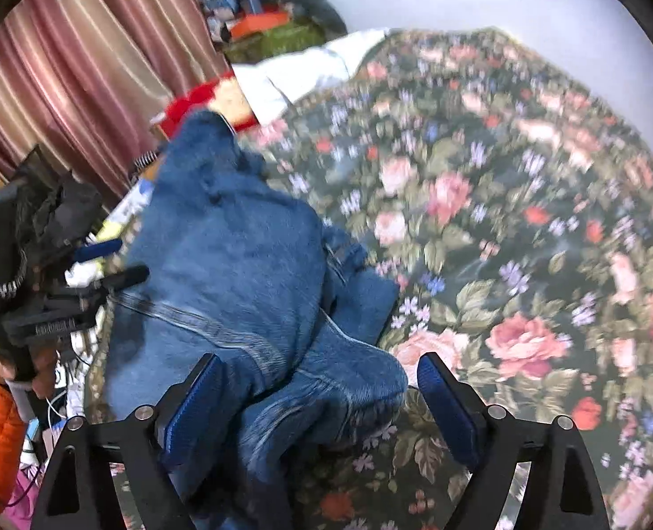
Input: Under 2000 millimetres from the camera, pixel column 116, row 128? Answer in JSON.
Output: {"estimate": true}
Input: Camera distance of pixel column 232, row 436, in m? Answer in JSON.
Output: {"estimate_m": 0.101}
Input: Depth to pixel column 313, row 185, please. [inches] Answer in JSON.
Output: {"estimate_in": 12.6}
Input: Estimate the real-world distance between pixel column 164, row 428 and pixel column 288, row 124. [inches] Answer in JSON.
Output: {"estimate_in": 15.1}
